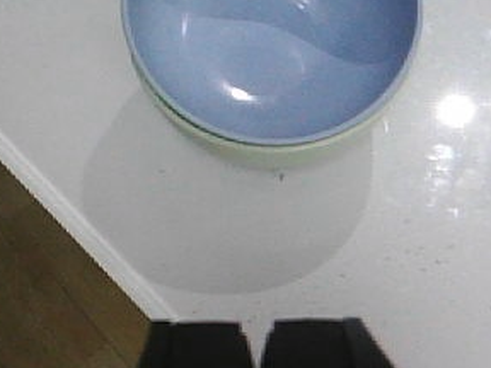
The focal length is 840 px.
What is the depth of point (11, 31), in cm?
46.0
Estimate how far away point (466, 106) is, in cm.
43.2
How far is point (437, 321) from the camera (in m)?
0.379
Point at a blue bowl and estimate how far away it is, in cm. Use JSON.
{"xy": [271, 14], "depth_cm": 43.5}
